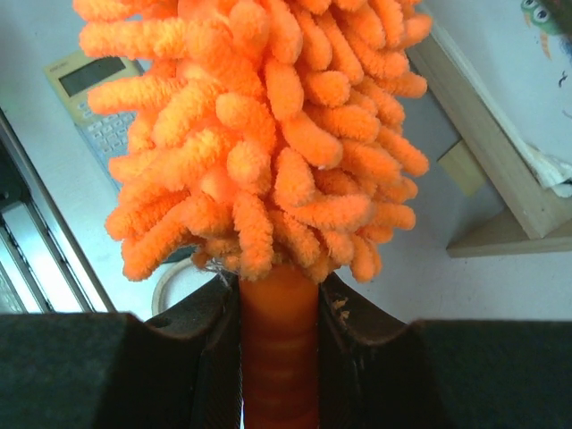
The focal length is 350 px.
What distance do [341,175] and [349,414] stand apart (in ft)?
0.18

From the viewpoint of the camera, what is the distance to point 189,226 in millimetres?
80

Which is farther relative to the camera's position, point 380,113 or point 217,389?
point 380,113

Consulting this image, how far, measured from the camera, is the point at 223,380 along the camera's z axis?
0.08 m

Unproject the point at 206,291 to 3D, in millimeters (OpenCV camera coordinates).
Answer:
(-23, 21, 102)

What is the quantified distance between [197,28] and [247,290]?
67 millimetres

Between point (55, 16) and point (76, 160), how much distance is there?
0.16 metres

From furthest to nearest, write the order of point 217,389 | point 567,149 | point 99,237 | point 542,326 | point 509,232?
point 99,237 → point 509,232 → point 567,149 → point 217,389 → point 542,326

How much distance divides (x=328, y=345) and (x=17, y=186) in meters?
0.36

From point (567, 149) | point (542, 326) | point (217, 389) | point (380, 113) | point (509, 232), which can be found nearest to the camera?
point (542, 326)

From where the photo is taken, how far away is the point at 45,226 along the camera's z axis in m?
0.33

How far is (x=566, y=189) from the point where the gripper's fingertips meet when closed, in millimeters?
217

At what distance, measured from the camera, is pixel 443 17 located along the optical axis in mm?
248

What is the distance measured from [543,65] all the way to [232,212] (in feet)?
0.90

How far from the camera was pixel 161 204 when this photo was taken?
0.276 feet

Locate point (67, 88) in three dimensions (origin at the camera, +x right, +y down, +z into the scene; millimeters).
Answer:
(-208, -124, 336)

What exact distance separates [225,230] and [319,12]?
5.5 centimetres

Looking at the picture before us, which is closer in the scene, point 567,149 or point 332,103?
point 332,103

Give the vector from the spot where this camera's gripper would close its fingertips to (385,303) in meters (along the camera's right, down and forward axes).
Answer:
(0.102, 0.068, 0.203)

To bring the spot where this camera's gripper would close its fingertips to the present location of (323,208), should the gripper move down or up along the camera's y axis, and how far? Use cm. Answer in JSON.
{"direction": "up", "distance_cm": 2.0}

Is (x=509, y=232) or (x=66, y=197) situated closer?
(x=509, y=232)

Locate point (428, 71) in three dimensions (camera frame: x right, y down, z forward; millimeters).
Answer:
(107, -109, 261)

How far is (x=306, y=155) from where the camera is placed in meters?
0.08

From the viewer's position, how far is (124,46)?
0.08 m

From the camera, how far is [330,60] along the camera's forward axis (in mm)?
83

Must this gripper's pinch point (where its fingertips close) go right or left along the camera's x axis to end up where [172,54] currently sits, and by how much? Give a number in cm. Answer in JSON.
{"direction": "left", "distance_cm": 2.3}

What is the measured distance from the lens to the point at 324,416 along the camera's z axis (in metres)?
0.09
